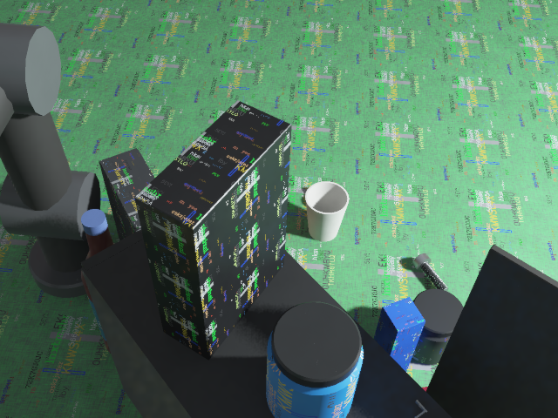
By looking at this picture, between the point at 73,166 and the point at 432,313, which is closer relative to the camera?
the point at 432,313

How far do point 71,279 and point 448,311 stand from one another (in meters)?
0.60

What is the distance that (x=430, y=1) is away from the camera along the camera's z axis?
1.71 metres

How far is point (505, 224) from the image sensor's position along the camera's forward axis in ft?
4.04

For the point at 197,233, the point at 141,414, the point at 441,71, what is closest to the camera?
the point at 197,233

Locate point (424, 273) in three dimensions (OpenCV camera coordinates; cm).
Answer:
(25.3, 11.3, 115.3)

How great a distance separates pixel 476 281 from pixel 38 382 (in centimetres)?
68.6

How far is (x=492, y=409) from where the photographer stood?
2.556 feet

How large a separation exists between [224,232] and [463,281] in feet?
2.25

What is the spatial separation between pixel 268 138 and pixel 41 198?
49.3 centimetres

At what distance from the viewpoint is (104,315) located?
788 mm

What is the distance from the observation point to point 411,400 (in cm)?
66.2

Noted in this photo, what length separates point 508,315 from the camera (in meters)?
0.66

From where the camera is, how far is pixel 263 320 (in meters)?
0.72

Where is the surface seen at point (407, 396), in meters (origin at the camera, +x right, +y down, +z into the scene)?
(0.129, 0.189, 0.665)

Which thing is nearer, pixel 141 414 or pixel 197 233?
pixel 197 233

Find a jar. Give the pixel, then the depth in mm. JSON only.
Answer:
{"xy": [437, 324], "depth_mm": 976}

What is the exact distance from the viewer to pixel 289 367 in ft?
1.83
